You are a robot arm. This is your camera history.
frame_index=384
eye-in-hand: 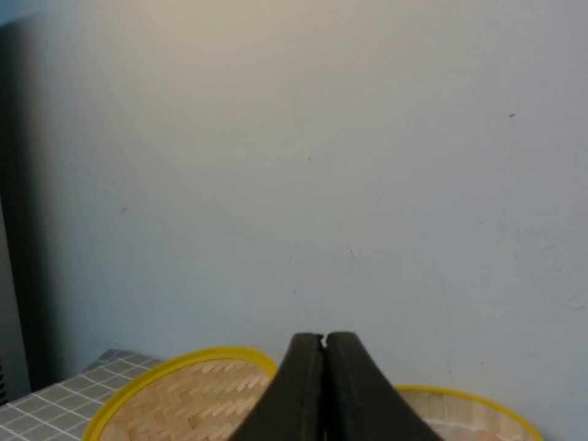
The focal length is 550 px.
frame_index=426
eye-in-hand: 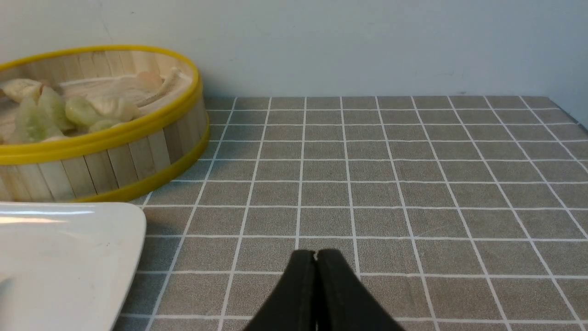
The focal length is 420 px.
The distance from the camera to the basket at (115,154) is 14 inches.
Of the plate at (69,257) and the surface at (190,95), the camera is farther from the surface at (190,95).
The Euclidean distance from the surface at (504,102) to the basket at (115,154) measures 19 inches.
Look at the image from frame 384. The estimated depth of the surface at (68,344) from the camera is 45 inches.
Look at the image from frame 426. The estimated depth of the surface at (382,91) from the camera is 23 inches.
